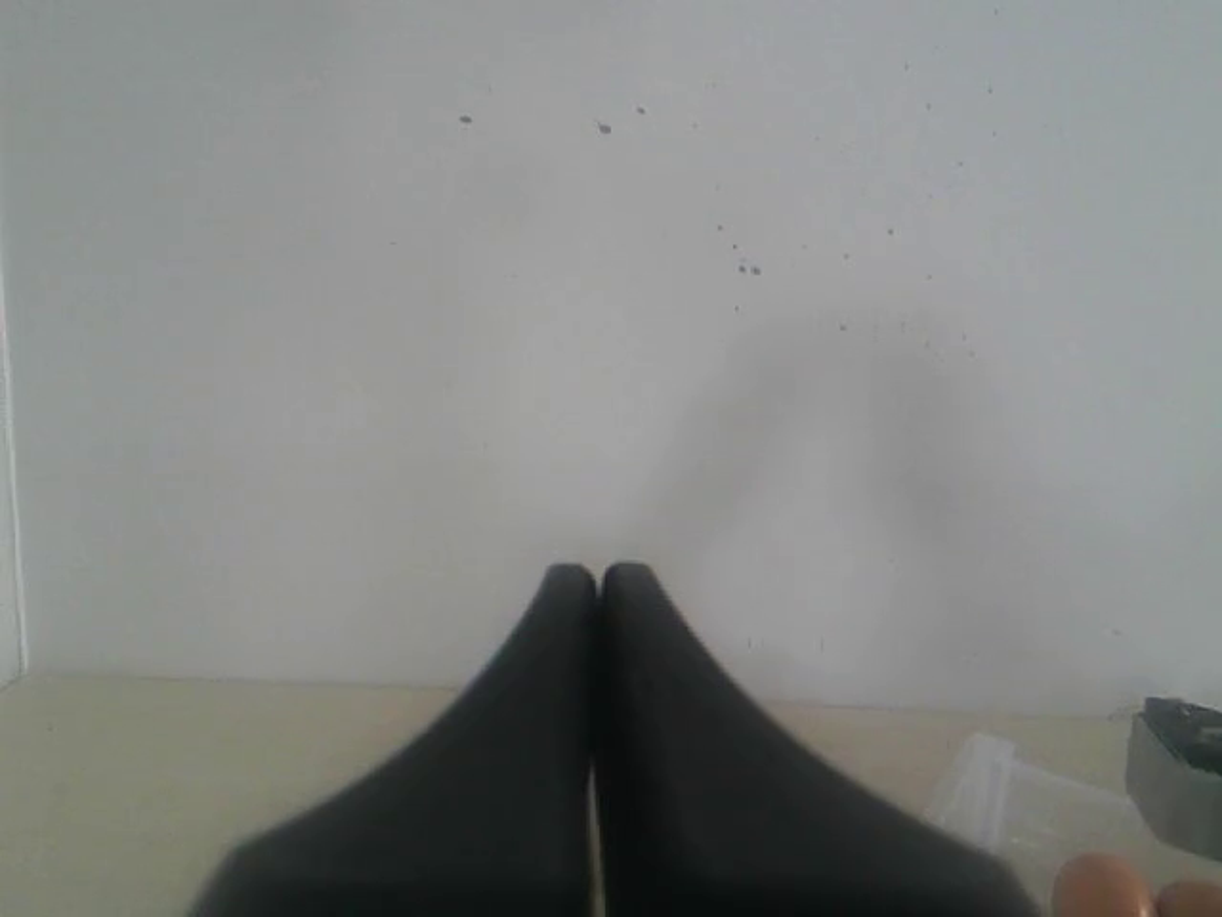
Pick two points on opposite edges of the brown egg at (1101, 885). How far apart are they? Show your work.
Real size ≈ 4.1 cm
Endpoints: (1054, 885), (1146, 885)
Size in the image = 1146 − 1054 = 92 px
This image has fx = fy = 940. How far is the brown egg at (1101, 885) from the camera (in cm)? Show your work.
Distance from the camera = focal length × real size / size in the image = 940 × 4.1 / 92 = 41.9 cm
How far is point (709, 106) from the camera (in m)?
0.626
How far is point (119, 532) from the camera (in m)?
0.673
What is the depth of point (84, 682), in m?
0.688
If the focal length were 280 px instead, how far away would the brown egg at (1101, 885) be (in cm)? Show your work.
Distance from the camera = focal length × real size / size in the image = 280 × 4.1 / 92 = 12.5 cm
